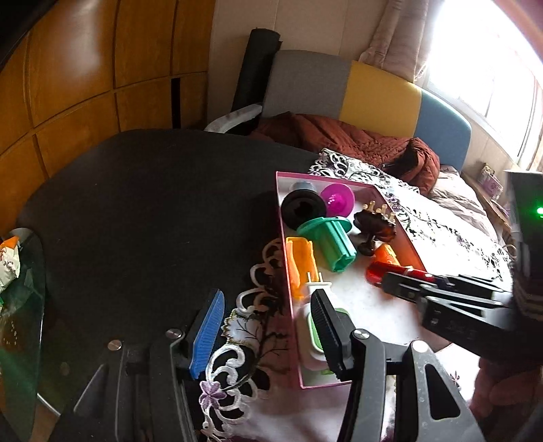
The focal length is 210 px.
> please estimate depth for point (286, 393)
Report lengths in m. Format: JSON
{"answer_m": 0.141}
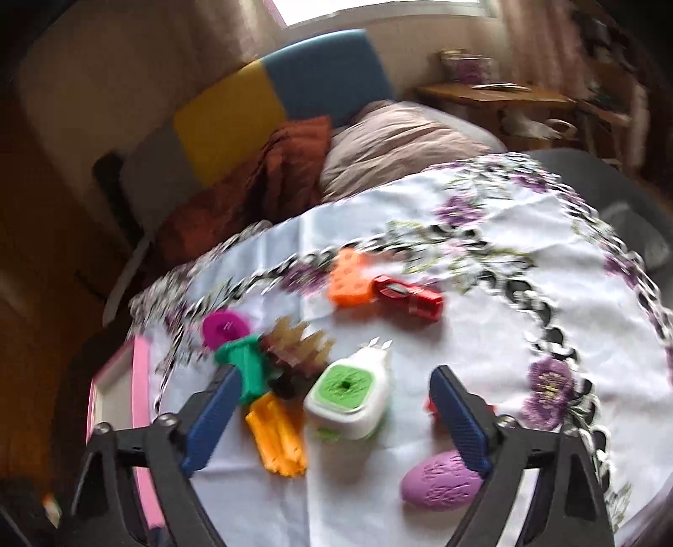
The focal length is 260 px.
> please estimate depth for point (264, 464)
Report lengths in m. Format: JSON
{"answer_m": 0.180}
